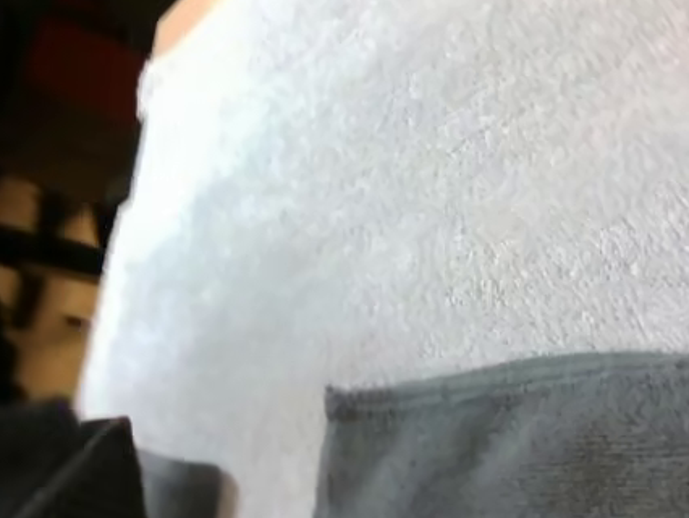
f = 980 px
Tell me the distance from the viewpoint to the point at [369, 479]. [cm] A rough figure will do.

Approximately 35 centimeters.

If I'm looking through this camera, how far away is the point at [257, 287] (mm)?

Approximately 472 millimeters.

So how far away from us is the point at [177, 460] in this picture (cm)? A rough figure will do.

Approximately 47 centimeters.

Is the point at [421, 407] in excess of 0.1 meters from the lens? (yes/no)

Yes.

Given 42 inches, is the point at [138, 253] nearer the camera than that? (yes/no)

Yes.

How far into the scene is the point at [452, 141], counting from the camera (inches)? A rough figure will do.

Approximately 14 inches.

